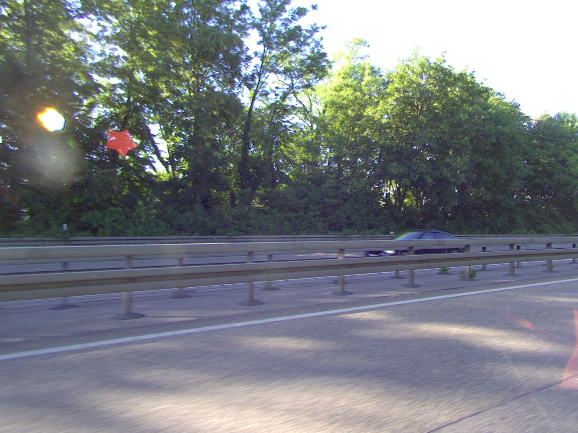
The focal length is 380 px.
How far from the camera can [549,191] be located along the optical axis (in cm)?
3946

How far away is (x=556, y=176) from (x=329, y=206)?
85.9 ft

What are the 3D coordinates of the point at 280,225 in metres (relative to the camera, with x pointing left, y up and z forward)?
(0.58, -0.56, 25.21)

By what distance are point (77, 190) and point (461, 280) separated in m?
18.7

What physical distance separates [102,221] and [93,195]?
1.39m

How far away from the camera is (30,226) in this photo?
62.4ft

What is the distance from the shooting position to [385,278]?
32.2 feet

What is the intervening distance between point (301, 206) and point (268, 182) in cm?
304

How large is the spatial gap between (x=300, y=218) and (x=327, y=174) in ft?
23.5

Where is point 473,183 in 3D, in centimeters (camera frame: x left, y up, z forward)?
(-1561, 265, 3121)

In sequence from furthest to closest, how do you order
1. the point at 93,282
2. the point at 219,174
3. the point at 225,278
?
the point at 219,174
the point at 225,278
the point at 93,282

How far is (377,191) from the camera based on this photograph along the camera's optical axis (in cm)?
2951

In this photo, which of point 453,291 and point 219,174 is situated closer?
point 453,291

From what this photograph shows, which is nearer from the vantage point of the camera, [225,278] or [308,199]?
[225,278]

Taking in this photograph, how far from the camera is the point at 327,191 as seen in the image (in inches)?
1099

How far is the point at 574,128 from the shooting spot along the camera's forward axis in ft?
140

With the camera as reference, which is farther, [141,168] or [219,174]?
[141,168]

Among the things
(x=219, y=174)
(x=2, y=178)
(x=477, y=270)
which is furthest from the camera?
(x=219, y=174)

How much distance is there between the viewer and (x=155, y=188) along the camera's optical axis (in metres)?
24.8

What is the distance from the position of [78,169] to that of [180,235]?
6001 millimetres

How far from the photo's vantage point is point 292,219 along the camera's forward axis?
84.5 ft

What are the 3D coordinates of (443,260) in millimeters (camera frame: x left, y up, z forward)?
(-3606, -985, 8660)

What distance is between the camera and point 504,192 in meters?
35.1
